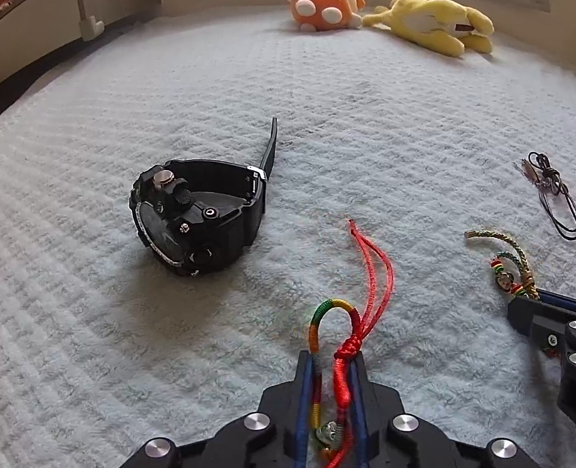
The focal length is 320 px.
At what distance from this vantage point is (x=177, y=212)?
0.437 feet

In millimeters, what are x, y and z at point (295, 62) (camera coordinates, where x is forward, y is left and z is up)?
(354, -2, 212)

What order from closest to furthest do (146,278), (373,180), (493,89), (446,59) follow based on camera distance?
(146,278) < (373,180) < (493,89) < (446,59)

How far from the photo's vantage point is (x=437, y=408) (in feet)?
0.326

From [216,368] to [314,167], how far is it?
136 mm

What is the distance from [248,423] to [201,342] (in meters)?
0.063

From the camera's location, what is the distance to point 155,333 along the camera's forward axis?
0.131m

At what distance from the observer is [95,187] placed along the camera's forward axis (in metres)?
0.208

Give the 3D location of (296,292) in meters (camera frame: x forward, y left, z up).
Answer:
(0.140, -0.003, -0.026)

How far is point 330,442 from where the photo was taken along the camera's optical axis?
0.093 metres

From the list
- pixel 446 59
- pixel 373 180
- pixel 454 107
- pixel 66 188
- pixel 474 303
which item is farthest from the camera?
pixel 446 59

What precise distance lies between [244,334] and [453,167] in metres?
0.181

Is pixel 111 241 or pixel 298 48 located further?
pixel 298 48

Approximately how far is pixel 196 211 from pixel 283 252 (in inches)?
1.87

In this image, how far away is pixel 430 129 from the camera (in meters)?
0.245

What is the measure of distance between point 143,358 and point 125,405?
0.074ft

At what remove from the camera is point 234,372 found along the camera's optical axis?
11.7cm

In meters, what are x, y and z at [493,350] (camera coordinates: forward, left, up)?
(0.113, -0.090, -0.049)

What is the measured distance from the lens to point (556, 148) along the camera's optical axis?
0.246 meters

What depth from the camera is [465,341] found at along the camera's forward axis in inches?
4.64

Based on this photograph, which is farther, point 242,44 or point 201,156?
point 242,44

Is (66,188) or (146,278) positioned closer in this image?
(146,278)

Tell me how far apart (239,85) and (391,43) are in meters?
0.298
